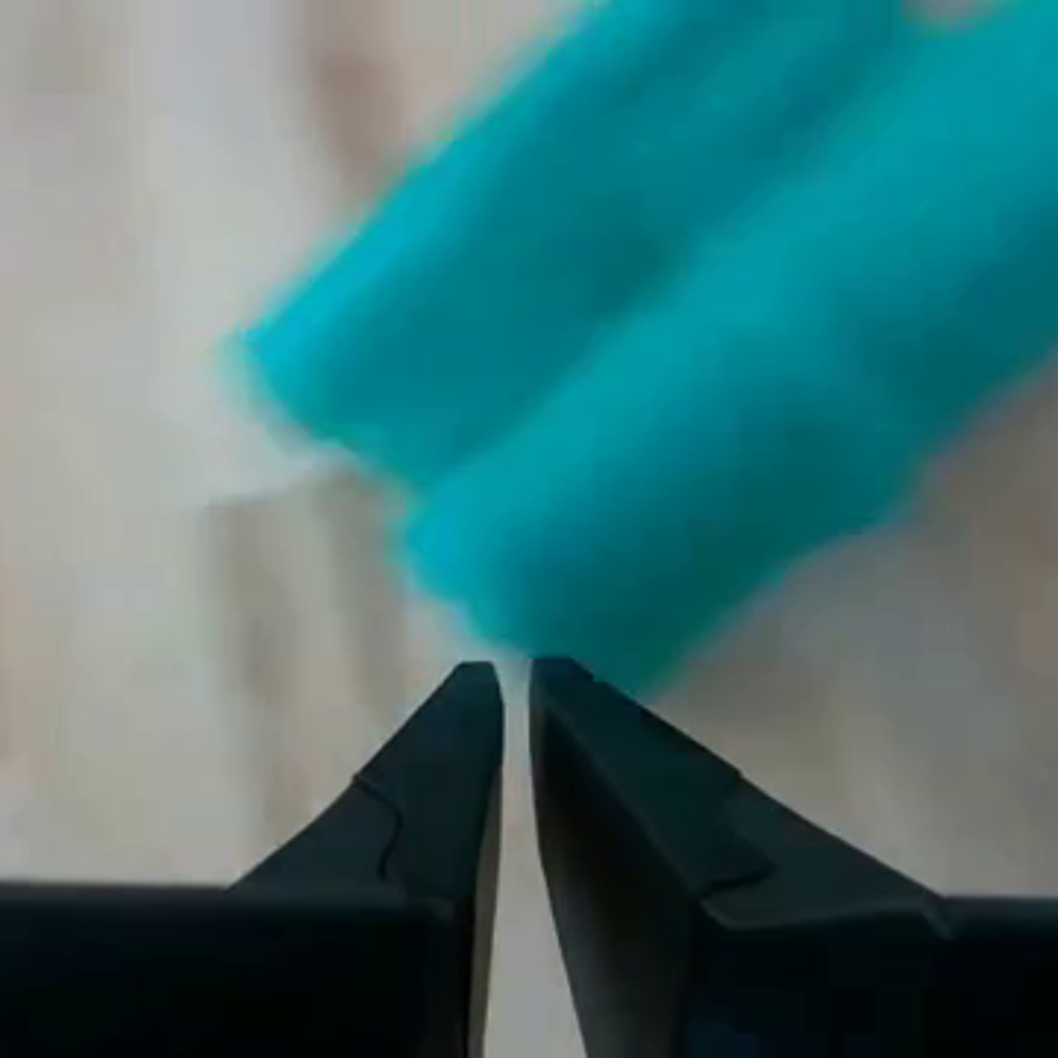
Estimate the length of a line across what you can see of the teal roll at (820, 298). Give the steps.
True span ≈ 3.7 cm
Edge pixels: (746, 218), (948, 436)
Apparent span = √((948 − 746)² + (436 − 218)²) = 297 px
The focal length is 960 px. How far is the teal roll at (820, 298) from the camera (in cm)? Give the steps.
Distance from the camera = focal length × true span / apparent span = 960 × 3.7 / 297 = 12.0 cm
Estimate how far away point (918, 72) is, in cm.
11.7
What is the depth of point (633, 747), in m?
0.08
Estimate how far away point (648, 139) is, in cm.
12.4
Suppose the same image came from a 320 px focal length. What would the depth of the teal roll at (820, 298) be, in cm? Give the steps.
Distance from the camera = focal length × true span / apparent span = 320 × 3.7 / 297 = 4.0 cm
